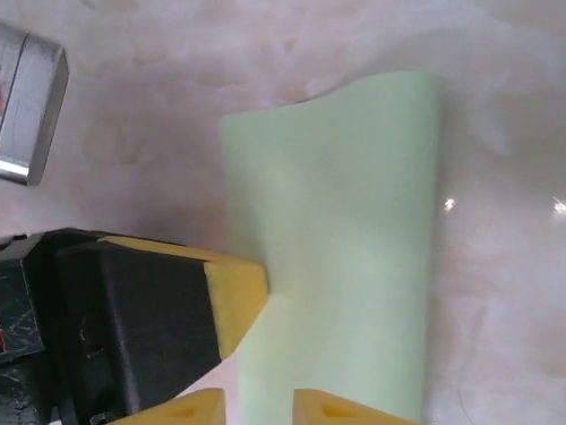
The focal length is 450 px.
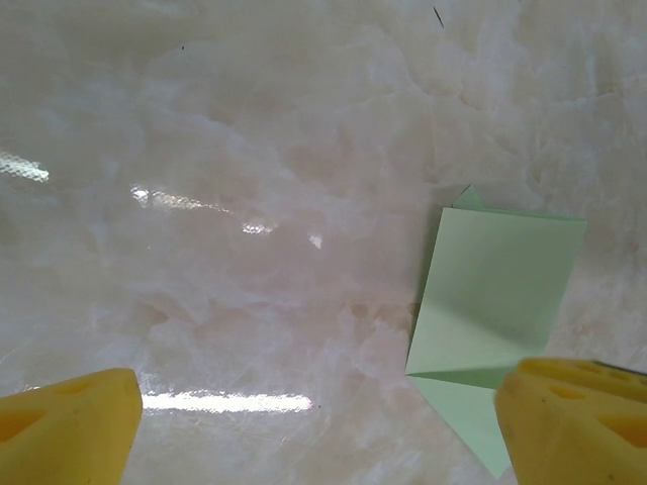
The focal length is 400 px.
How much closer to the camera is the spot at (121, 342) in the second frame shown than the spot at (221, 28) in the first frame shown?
0.033 meters.
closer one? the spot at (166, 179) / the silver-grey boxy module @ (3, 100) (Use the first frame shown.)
The silver-grey boxy module @ (3, 100).
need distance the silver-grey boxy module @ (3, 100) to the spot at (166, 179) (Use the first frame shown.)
~0.087 meters.
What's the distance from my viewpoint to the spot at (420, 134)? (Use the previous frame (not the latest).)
~0.153 meters.
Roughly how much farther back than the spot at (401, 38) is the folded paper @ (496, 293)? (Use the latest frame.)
~0.031 meters.
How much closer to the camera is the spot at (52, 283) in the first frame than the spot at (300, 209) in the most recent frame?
0.043 meters.
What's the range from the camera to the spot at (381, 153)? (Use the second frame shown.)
~0.184 meters.
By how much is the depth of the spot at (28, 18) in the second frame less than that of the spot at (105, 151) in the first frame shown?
0.094 meters.
